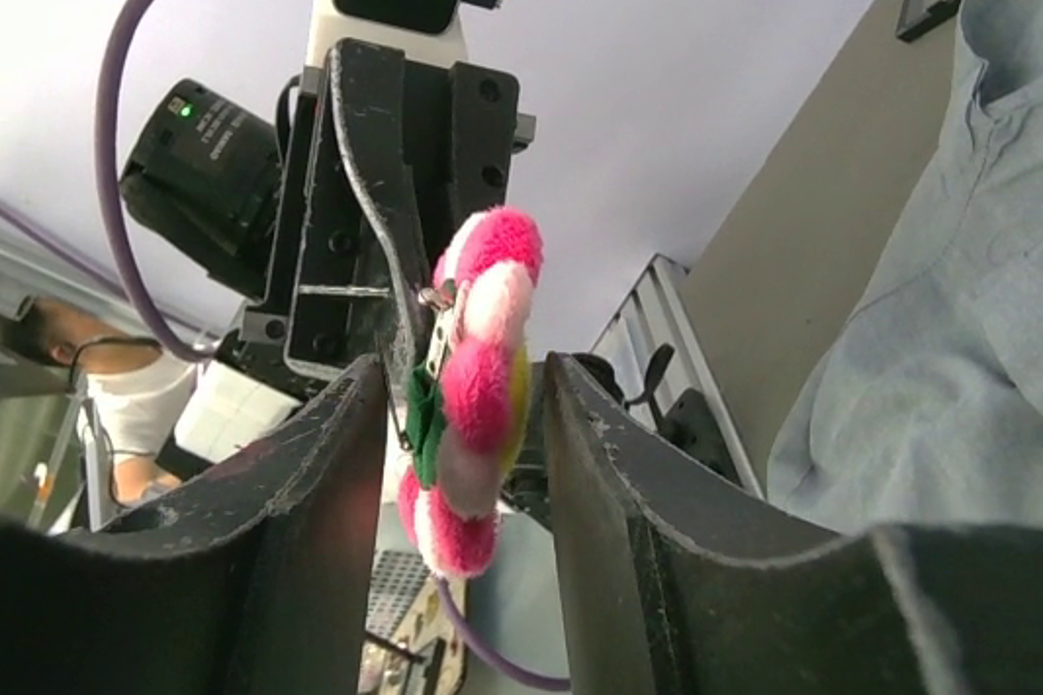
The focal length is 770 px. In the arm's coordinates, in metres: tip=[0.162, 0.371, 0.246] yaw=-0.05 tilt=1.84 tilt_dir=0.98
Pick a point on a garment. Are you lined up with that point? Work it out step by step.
Garment: pixel (957, 404)
Going straight down, the gripper lands at: (466, 366)
Offset right in the image ≈ 0.026 m
Offset up in the image ≈ 0.137 m (measured parallel to the ground, though from here the point appears below the landing spot)
Image right, in the arm's axes = (cos(yaw), sin(yaw)) = (cos(-0.05), sin(-0.05)) = (0.999, -0.050)
Image up, in the arm's axes = (-sin(yaw), cos(yaw)) = (0.050, 0.999)
Move = offset right × image right + offset up × image up = 0.026 × (0.999, -0.050) + 0.137 × (0.050, 0.999) = (0.033, 0.136) m
Target = tip + move = (0.162, 0.371) + (0.033, 0.136) = (0.195, 0.507) m
Distance to move = √(0.033² + 0.136²) = 0.140 m
Lined up (within 0.02 m)? 0.140 ≥ 0.02, so no
